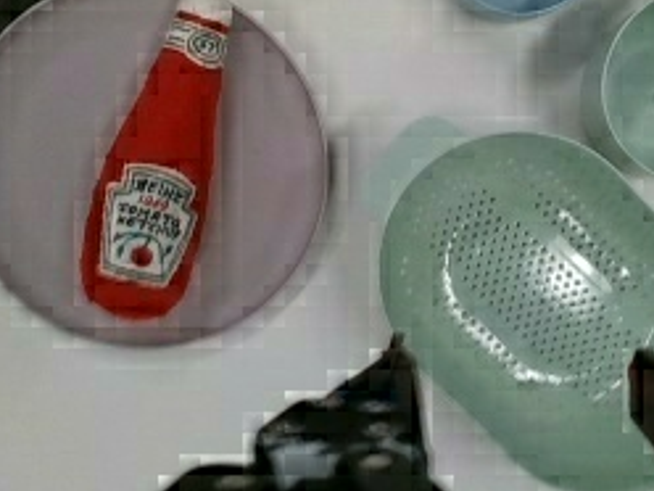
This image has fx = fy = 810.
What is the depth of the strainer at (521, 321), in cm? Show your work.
Real size: about 17.5 cm
Edge pixels: (451, 393), (639, 200)
Apparent size = sqrt((639 - 451)^2 + (393 - 200)^2) = 269 px
Distance from the camera = focal length * real size / apparent size = 810 * 17.5 / 269 = 52.7 cm
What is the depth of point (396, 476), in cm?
10.6
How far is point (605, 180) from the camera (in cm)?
52.9
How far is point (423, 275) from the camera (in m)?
0.543
